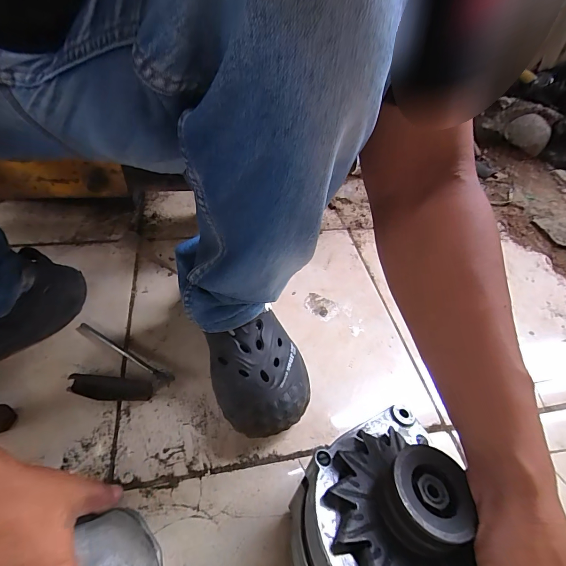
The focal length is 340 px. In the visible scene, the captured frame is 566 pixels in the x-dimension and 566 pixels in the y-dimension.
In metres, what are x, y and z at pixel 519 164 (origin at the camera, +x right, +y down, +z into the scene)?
(0.583, -0.292, 0.848)

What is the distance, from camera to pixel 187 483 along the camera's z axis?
37.6cm

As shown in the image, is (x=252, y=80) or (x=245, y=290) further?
(x=245, y=290)

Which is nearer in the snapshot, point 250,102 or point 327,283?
point 250,102

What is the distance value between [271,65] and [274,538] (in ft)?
1.324

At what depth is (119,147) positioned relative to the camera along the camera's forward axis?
0.297 m

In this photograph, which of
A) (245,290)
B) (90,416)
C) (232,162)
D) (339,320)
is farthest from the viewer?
(339,320)

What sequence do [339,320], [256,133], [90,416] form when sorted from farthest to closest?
[339,320]
[90,416]
[256,133]

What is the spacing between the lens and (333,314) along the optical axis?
1.800 ft

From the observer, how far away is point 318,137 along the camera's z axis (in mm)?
182

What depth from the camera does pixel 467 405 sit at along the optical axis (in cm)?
23.7

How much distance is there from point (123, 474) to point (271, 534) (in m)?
0.171

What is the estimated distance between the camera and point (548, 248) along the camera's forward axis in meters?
0.679

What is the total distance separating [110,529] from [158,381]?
16.9 centimetres

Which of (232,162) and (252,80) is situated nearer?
(252,80)

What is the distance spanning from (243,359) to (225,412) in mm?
68

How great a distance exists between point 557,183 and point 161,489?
3.244ft

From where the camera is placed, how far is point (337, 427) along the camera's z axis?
0.429 m

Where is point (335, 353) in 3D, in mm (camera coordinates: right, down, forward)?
(76, 102, 498)

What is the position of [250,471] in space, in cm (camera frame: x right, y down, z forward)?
(-3.7, 21.3, 38.8)

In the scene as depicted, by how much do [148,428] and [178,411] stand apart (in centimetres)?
3.8

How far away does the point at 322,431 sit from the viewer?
1.392 ft

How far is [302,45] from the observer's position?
0.149 meters
